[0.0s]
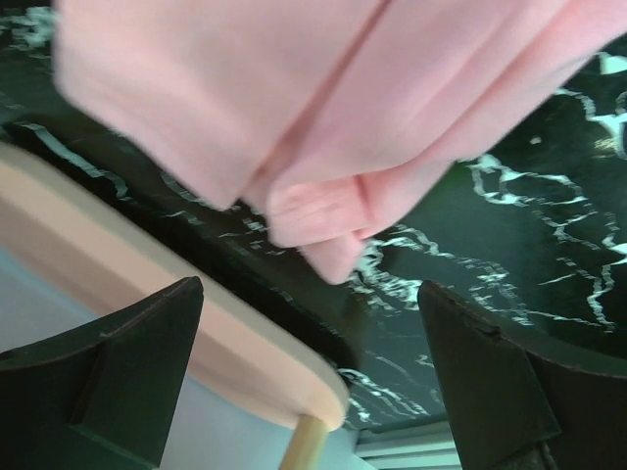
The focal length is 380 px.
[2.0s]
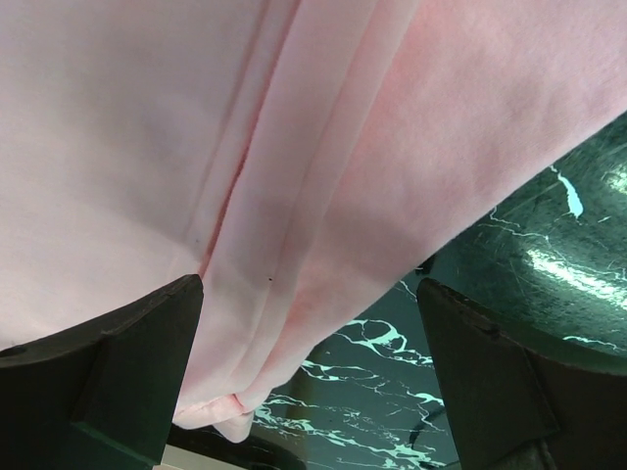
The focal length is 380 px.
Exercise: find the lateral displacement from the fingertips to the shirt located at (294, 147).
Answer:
Maybe 0.4 cm left.
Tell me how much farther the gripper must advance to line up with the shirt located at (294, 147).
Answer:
1.5 cm ahead.
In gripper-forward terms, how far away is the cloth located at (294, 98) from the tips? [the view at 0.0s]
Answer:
Close to 7.7 cm.
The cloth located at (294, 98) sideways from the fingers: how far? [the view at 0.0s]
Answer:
Should be 0.8 cm left.
